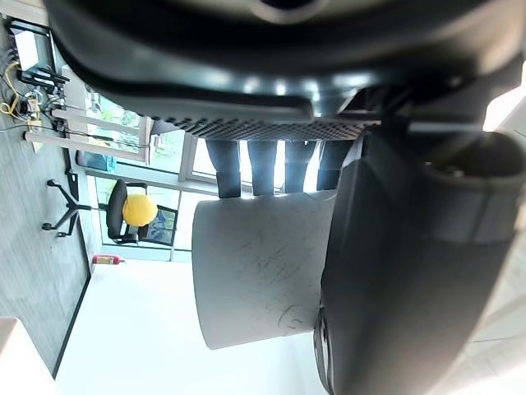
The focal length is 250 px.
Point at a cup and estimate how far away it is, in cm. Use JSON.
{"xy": [258, 271], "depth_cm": 9.9}
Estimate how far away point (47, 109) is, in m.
1.663
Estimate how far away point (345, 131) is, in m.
0.072
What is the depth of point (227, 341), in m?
0.107
